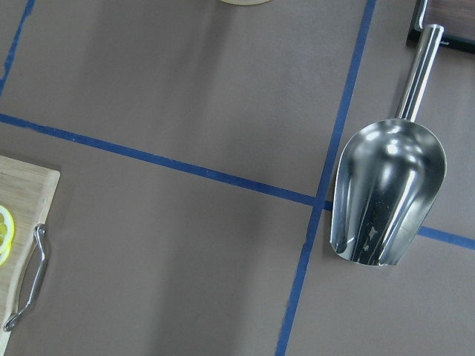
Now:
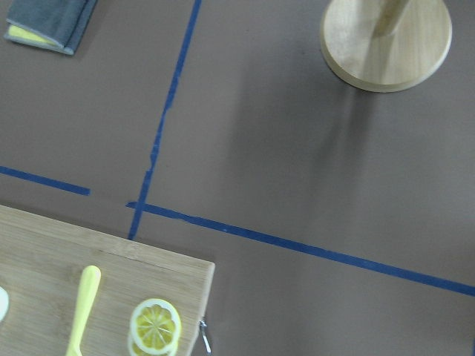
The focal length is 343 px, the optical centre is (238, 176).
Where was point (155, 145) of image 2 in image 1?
[11, 53]
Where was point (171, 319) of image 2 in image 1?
[3, 222]
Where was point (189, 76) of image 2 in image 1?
out of view
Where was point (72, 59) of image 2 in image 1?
out of view
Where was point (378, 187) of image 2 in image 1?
[227, 99]
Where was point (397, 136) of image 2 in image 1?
[251, 49]
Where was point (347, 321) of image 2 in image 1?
[185, 230]
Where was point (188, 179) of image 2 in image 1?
[41, 87]
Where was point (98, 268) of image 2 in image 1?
out of view
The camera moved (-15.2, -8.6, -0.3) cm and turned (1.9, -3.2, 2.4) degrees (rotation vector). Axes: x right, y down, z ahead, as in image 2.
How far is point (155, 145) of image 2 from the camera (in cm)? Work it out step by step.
Match in image 1: (11, 53)
Lens distortion: small
Without the rotation = (11, 53) rotated by (-1.9, 3.2, -2.4) degrees = (35, 78)
Shift in x = 35 - 155 = -120 px
Pixels from centre = 35 - 238 = -203 px
Depth = (focal length × move right - pixels from centre × move ahead) / shift = (343 × (-15.2) - (-203) × (-0.3)) / (-120) = (-5213.6 - 60.9) / (-120) = -5274.5 / (-120) = 44.0 cm
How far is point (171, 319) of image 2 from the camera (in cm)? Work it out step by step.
Match in image 1: (3, 222)
Lens distortion: small
Without the rotation = (3, 222) rotated by (-1.9, 3.2, -2.4) degrees = (31, 241)
Shift in x = 31 - 171 = -140 px
Pixels from centre = 31 - 238 = -207 px
Depth = (focal length × move right - pixels from centre × move ahead) / shift = (343 × (-15.2) - (-207) × (-0.3)) / (-140) = (-5213.6 - 62.1) / (-140) = -5275.7 / (-140) = 37.7 cm
